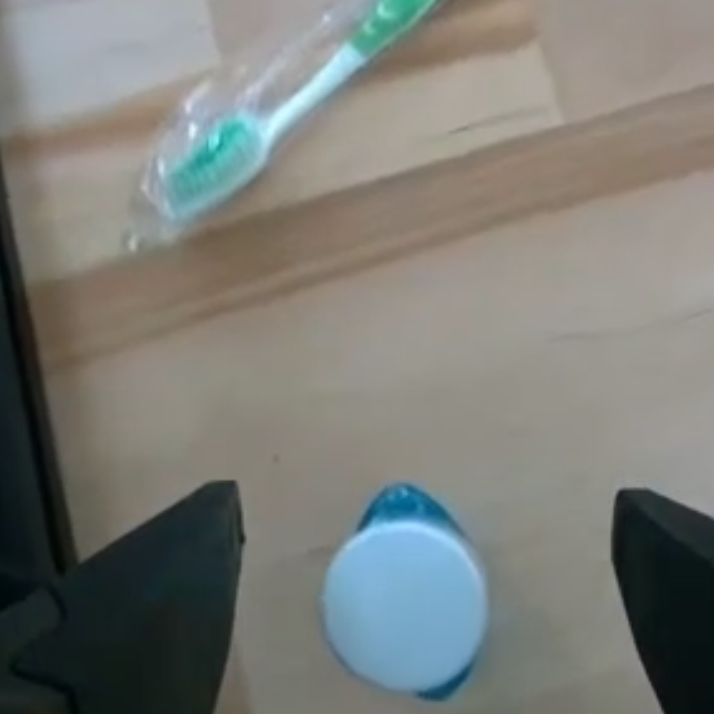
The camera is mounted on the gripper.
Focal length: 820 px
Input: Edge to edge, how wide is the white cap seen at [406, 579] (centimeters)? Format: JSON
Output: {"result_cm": 2.2}
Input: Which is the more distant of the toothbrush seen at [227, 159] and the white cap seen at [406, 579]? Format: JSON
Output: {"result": "toothbrush"}
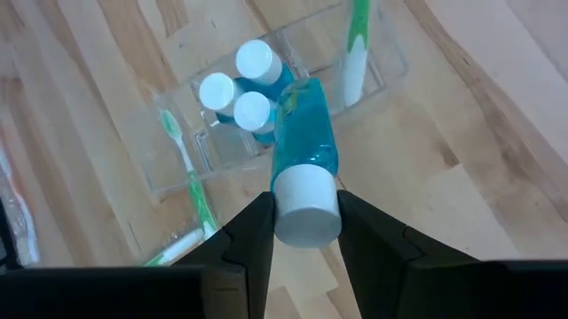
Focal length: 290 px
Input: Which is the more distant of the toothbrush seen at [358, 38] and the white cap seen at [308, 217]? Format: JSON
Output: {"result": "toothbrush"}
